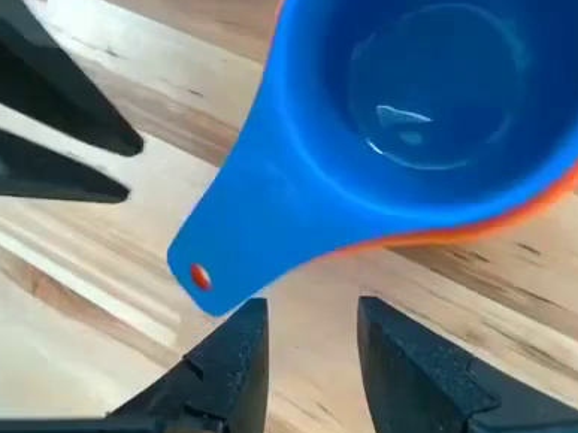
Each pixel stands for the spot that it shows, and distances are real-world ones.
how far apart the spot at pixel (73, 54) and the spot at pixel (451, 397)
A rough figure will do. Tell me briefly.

Close to 0.21 m.

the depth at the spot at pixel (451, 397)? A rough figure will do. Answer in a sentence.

The camera is 0.06 m from the spot at pixel (451, 397).

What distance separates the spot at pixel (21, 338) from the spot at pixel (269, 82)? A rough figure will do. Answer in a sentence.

That's roughly 0.21 m.

